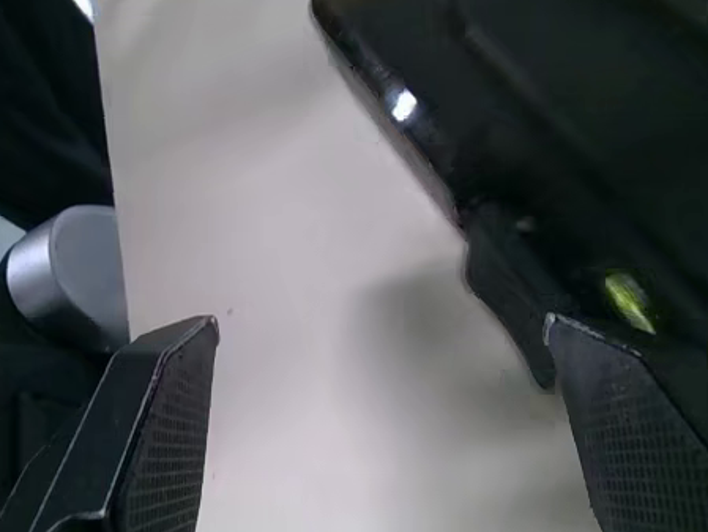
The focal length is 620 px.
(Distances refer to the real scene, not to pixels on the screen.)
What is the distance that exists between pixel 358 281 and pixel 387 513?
0.056 meters

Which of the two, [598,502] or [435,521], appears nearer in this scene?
[598,502]

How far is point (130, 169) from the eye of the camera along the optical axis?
20.2 cm

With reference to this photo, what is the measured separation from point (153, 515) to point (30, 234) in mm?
355

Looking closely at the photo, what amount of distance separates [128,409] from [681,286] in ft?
0.300

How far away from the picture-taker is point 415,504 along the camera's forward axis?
128 mm

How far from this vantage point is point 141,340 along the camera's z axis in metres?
0.081

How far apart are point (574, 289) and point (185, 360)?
69mm

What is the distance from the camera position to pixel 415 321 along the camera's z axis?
147 mm

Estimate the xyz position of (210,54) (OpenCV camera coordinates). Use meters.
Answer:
(-0.049, -0.073, 0.213)

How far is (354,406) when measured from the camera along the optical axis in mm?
144

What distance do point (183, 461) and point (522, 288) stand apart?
6.7 centimetres

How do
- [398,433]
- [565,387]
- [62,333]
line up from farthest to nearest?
[62,333], [398,433], [565,387]

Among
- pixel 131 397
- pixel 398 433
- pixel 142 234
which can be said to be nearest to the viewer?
pixel 131 397

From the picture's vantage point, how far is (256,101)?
0.638 feet

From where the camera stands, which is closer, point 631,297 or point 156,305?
point 631,297

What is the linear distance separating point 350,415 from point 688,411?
0.086 metres

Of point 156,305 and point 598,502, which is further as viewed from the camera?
point 156,305

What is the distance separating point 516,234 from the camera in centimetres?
11.8

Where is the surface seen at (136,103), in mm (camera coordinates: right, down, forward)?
(-77, -57, 215)

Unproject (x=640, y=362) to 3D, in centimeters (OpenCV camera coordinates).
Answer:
(3.3, 1.1, 7.5)

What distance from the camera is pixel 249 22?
0.213 metres

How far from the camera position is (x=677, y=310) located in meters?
0.108
